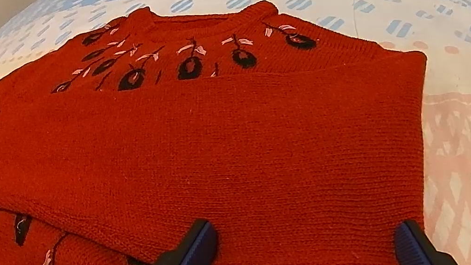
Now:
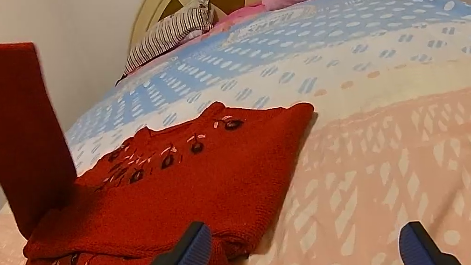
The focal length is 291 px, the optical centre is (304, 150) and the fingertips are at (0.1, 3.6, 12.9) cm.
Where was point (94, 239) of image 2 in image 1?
[56, 192]
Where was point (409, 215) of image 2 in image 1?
out of view
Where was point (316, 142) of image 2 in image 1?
[437, 113]
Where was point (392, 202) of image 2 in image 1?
out of view
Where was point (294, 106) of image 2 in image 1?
[411, 53]
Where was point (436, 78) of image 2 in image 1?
out of view
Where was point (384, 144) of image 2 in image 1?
out of view
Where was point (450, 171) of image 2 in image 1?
out of view
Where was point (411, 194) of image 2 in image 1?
out of view
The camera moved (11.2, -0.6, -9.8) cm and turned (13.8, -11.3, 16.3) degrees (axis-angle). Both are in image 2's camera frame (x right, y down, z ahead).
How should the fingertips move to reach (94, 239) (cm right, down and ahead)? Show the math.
Match in image 1: (56, 192)
Lens distortion: too large to triangulate
Estimated depth ≈ 21.1 cm
Right of the camera ≈ -19.8 cm
Down from the camera ≈ 8.4 cm
Offset = (right, down, depth) - fingertips = (-19.8, 8.4, 21.1) - (0.1, 3.6, 12.9) = (-19.9, 4.8, 8.2) cm
Between the fingers? no
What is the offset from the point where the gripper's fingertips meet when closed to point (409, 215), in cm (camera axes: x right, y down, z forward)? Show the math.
Match in image 1: out of view, so can't triangulate
Estimated depth ≈ 16.3 cm
Right of the camera ≈ 6.3 cm
Down from the camera ≈ 3.9 cm
Offset = (right, down, depth) - fingertips = (6.3, 3.9, 16.3) - (0.1, 3.6, 12.9) = (6.2, 0.3, 3.4) cm
Between the fingers? no
